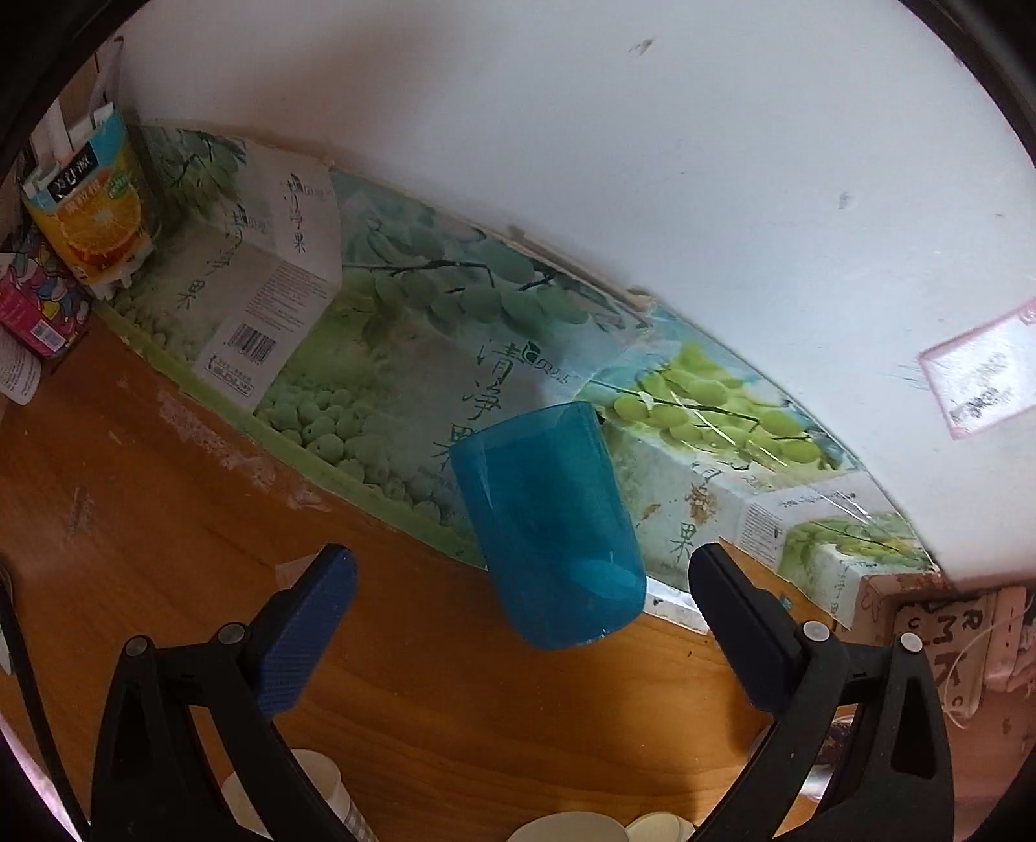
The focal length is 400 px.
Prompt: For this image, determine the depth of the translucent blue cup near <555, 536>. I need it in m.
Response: 0.16

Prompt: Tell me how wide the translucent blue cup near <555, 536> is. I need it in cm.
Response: 6

